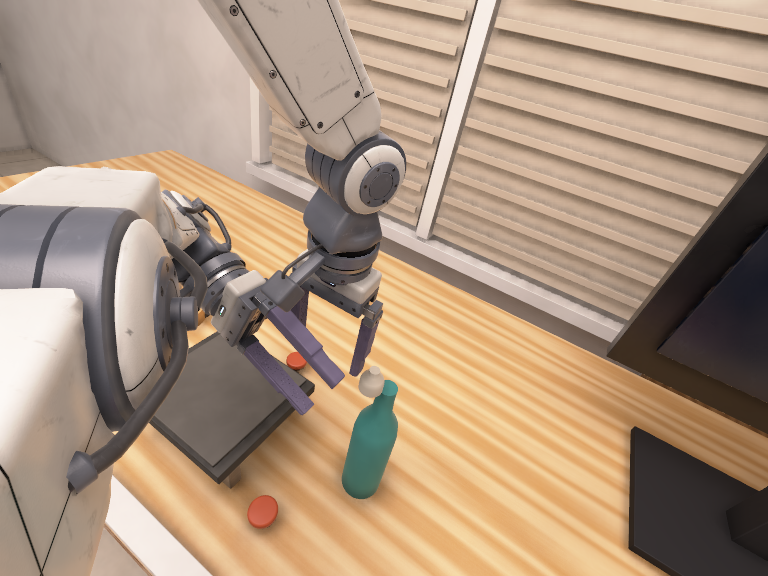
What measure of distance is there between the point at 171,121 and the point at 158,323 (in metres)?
2.45

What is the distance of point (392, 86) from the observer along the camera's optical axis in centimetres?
123.3

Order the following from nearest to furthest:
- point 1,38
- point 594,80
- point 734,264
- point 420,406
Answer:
1. point 734,264
2. point 420,406
3. point 594,80
4. point 1,38

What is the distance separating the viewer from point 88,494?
0.11m

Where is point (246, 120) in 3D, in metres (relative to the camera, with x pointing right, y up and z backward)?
(-0.673, 0.820, -1.792)

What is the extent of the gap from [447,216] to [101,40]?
2.31 meters

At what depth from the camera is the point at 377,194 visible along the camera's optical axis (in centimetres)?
28.8

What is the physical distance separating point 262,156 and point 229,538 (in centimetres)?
154.7

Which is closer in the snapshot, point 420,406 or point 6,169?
point 420,406

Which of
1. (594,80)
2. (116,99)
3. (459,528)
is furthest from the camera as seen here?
(116,99)

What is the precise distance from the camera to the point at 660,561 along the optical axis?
59.4cm

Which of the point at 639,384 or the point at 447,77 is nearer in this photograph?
the point at 639,384

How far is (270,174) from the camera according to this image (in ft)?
5.44

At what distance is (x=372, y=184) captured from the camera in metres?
0.28

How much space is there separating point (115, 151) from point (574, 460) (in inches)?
124.43

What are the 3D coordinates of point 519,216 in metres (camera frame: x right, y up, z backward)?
(0.446, 0.235, -1.204)

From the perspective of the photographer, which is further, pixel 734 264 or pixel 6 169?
pixel 6 169

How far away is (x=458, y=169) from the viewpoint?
1.24 metres

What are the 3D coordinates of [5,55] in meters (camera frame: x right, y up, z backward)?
(-2.849, 1.750, -2.754)

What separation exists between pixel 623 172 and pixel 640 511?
0.81 m

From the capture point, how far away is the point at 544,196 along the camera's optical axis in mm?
1138

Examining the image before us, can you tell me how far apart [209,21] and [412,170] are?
1221mm

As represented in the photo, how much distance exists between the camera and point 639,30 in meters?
0.87
